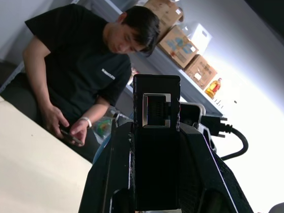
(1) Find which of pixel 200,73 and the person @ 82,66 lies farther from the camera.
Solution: pixel 200,73
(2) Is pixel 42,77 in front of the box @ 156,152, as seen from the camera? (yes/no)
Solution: no
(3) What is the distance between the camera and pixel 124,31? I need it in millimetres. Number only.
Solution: 955
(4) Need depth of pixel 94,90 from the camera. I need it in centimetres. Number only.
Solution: 107.5
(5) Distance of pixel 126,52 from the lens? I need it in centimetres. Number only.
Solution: 103.5
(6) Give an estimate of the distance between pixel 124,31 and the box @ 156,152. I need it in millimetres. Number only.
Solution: 948
